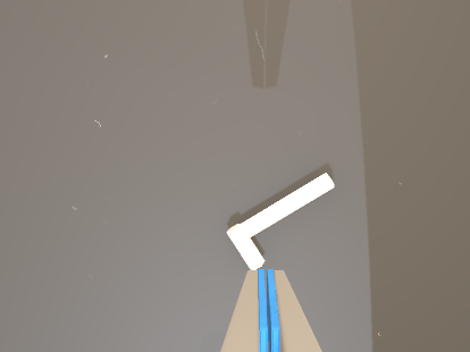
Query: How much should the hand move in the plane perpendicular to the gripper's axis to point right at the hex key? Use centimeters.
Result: 0.6 cm to the right / 0.3 cm up.
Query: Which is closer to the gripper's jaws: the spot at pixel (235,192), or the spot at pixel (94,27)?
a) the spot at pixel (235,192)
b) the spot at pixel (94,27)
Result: a
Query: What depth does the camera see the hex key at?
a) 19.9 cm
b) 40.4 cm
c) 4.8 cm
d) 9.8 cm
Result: a
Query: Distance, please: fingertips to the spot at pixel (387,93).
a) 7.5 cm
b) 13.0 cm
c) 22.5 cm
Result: b
